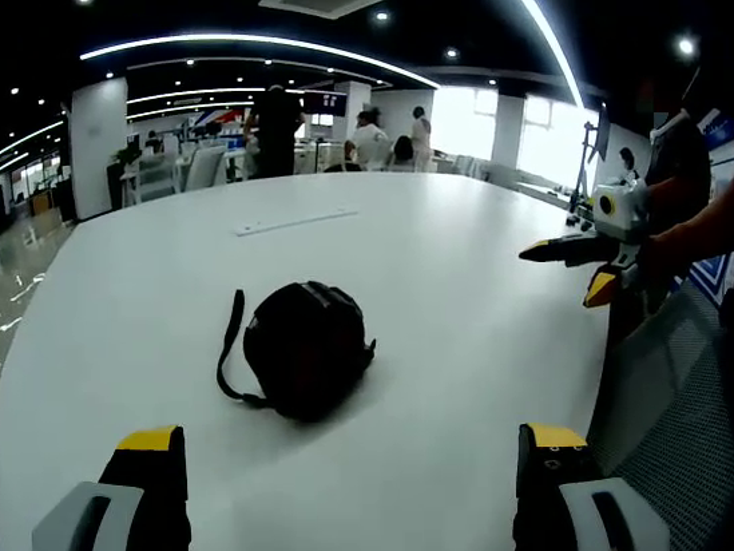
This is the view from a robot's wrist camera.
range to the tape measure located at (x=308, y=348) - 170 mm
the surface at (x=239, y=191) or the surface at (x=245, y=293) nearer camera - The surface at (x=245, y=293)
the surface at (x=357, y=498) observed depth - 135 mm
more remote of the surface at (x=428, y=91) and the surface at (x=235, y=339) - The surface at (x=428, y=91)
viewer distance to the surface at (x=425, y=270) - 407 mm
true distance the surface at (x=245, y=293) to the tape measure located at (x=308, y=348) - 190 mm
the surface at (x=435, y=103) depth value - 4976 mm
